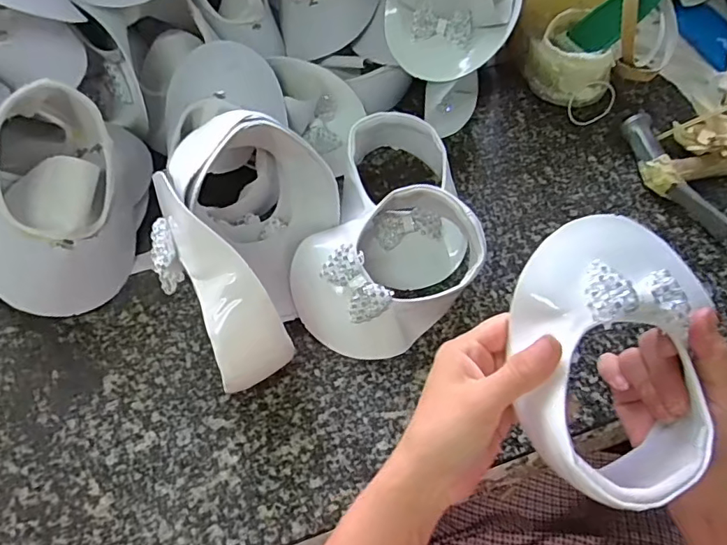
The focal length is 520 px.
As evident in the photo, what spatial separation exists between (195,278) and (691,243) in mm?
418

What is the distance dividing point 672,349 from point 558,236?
0.286 feet

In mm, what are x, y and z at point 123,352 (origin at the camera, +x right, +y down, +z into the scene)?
(-179, 60, 401)

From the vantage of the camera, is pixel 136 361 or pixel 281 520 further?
pixel 136 361

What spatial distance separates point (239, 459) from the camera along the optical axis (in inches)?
14.25

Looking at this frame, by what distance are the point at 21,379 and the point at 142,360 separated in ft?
0.277

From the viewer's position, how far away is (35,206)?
38.1 cm

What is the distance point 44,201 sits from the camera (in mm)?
381

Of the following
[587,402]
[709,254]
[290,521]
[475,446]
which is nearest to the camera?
[475,446]

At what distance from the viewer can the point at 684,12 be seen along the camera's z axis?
629 millimetres

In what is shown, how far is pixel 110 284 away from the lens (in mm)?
417

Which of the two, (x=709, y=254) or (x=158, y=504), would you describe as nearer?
(x=158, y=504)

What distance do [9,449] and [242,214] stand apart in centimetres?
22.7

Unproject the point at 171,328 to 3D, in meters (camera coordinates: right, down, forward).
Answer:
(-0.148, 0.043, 0.411)

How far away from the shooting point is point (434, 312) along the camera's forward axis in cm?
41.2

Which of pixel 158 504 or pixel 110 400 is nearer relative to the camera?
pixel 158 504

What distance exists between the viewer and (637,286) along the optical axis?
26.9cm

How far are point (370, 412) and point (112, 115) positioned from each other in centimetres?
35.7

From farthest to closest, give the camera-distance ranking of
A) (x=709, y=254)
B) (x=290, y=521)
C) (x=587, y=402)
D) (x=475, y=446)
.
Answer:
(x=709, y=254) > (x=587, y=402) > (x=290, y=521) > (x=475, y=446)

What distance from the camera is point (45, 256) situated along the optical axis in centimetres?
39.0

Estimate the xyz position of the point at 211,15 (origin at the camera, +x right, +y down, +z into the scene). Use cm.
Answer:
(-14.0, -23.9, 49.1)

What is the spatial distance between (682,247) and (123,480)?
1.575 ft

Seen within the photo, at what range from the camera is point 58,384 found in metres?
0.389
